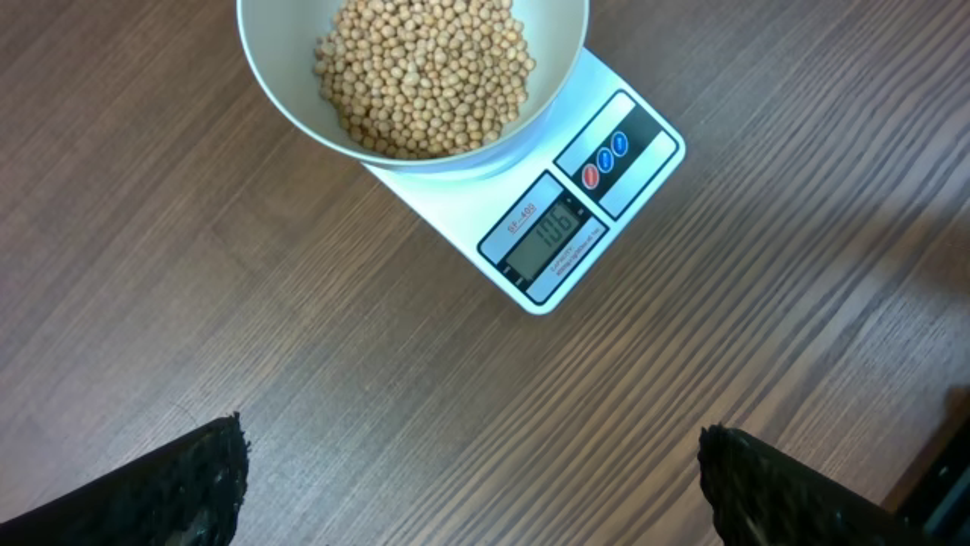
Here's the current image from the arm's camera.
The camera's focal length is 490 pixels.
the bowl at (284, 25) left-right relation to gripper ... Left.
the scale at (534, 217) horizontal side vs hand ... Right.
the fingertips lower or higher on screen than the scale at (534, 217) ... Lower.
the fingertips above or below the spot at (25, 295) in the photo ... Below.
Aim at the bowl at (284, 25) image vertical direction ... Up.
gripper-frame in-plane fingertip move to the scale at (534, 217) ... 30 millimetres right and 30 millimetres down.
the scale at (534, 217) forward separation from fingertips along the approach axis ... 219 millimetres.
